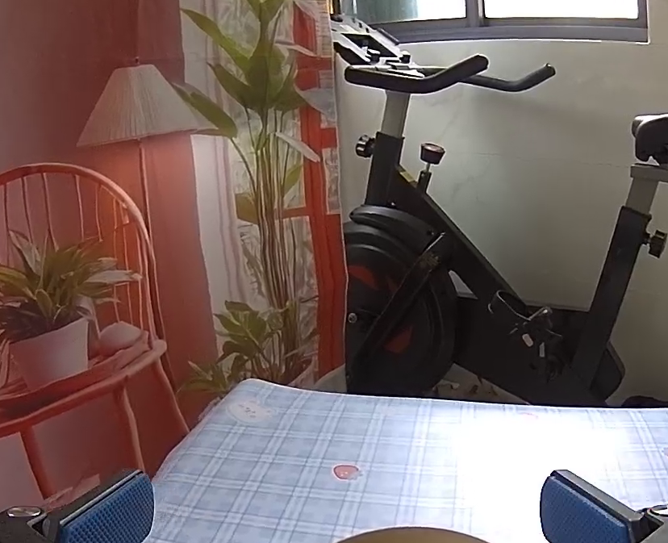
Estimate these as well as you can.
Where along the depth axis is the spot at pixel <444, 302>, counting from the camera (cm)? 137.7cm.
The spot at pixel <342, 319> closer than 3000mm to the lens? Yes.
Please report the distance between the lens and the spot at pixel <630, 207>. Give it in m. Somewhere near 1.064m.
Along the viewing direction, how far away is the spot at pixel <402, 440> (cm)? It's 62.4cm away.
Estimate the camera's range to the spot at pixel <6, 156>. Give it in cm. Depth: 75.7cm.
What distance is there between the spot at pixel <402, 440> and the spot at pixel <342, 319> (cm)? Best guess: 81.1cm.
